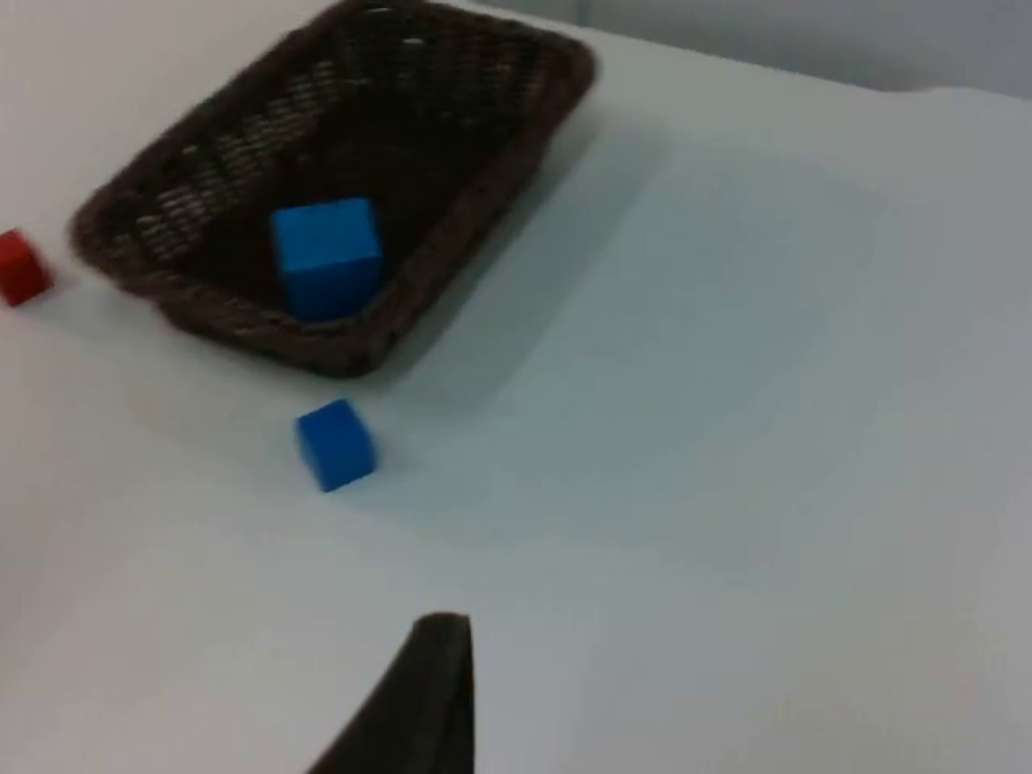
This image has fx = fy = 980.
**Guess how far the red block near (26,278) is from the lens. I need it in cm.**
57.3

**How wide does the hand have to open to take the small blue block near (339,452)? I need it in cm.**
3.2

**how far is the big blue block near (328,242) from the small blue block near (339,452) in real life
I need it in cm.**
11.3

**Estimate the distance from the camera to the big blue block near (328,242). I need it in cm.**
50.5

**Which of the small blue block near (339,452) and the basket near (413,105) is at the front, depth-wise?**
small blue block

